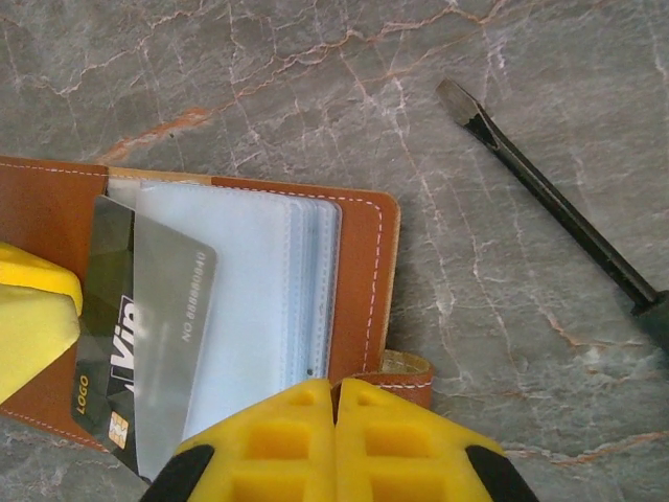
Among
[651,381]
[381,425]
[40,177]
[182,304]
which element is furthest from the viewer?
[40,177]

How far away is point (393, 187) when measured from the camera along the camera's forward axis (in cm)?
10.7

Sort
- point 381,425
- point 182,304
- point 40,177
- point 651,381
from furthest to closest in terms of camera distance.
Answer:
point 40,177
point 182,304
point 651,381
point 381,425

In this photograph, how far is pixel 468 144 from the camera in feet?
0.326

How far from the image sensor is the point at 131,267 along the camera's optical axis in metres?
0.122

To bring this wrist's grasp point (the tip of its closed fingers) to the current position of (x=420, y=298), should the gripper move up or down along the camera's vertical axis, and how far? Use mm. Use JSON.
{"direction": "up", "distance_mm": 22}

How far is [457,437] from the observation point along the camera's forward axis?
66mm

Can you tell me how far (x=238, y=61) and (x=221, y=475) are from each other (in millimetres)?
108

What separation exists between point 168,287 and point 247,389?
0.037 meters

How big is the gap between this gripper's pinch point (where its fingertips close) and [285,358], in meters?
0.017

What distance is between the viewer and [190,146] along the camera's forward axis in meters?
0.128

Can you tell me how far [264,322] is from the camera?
10.2 cm

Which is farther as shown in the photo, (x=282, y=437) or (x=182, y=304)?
(x=182, y=304)

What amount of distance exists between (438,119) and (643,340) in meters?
0.069

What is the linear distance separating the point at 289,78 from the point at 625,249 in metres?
0.094

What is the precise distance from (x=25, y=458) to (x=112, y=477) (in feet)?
0.170

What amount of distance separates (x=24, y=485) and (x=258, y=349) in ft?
0.528

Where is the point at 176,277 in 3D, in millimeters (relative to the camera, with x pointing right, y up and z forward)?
(-45, -8, 114)

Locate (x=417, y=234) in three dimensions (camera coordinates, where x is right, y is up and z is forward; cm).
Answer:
(2.0, 0.3, 10.6)

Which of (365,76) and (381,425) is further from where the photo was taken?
(365,76)

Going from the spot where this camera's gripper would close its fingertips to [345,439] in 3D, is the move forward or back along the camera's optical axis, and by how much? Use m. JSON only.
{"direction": "back", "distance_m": 0.028}

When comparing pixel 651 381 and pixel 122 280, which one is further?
pixel 122 280

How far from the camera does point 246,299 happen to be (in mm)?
104

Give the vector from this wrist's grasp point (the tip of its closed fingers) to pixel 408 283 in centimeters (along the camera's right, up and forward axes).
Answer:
(1.8, 2.6, 1.5)

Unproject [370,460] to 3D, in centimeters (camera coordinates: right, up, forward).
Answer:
(0.5, -3.1, 5.9)

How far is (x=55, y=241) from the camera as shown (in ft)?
0.452

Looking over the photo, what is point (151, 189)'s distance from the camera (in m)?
0.117
